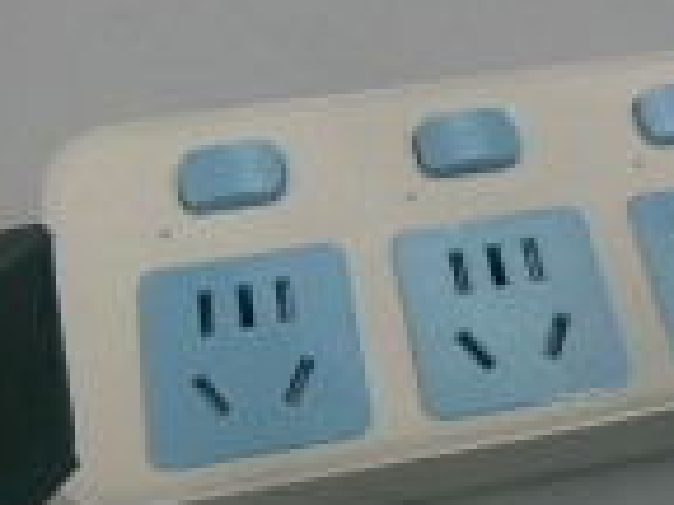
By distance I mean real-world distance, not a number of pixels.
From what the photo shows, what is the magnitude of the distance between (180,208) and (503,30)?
9.5cm

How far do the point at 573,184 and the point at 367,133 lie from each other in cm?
3.8

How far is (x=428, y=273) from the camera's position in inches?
6.75

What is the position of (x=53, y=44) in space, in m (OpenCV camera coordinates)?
(-0.063, -0.047, 0.236)

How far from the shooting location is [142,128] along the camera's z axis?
18.8cm

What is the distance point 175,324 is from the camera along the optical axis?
0.169 m

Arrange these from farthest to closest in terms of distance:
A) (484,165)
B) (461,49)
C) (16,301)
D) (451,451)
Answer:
(461,49)
(484,165)
(451,451)
(16,301)

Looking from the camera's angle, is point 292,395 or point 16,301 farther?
point 292,395

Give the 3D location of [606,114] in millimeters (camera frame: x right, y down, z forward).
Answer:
(50, -26, 185)

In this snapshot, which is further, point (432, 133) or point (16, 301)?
point (432, 133)

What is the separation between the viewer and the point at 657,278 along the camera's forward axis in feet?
0.553

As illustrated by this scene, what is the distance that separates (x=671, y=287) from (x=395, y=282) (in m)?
0.047

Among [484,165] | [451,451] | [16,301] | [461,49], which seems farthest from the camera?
[461,49]

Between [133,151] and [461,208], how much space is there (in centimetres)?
5.9

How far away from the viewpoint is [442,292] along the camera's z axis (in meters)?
0.170

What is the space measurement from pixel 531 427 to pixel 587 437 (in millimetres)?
11

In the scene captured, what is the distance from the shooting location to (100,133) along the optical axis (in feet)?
0.618

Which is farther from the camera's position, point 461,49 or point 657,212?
point 461,49

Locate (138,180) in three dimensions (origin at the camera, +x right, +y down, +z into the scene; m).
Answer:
(-0.034, -0.013, 0.183)

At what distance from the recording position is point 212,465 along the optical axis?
6.24 inches

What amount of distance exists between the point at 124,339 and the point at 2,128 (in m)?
0.079

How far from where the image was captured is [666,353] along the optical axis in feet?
0.533

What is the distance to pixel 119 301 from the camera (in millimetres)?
172
